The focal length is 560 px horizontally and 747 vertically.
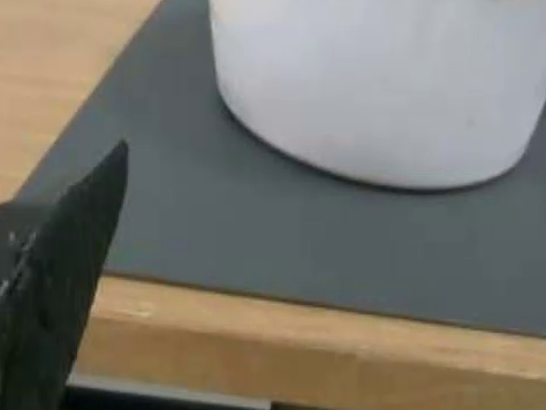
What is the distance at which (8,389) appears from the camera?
83mm

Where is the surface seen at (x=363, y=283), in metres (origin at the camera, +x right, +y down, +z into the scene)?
(0.038, 0.024, 0.230)

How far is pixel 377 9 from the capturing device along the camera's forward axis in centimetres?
22.7

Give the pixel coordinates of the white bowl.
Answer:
(396, 21)

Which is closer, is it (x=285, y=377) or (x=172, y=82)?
(x=285, y=377)

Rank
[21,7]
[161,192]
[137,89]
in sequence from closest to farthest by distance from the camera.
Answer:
[161,192], [137,89], [21,7]

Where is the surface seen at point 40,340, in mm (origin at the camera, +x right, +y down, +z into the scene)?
(-37, 16, 92)

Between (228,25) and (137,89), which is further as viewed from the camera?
(137,89)

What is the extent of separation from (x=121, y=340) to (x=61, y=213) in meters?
0.128

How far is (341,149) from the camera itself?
0.266 metres

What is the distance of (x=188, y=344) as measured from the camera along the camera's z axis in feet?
0.721

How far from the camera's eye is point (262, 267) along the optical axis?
233 mm

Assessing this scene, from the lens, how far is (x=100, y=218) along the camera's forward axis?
0.378 feet

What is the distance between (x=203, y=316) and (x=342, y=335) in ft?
0.177

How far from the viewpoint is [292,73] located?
0.255 meters

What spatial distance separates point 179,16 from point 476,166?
258mm

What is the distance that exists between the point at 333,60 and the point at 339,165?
43 millimetres

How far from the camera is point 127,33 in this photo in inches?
15.93
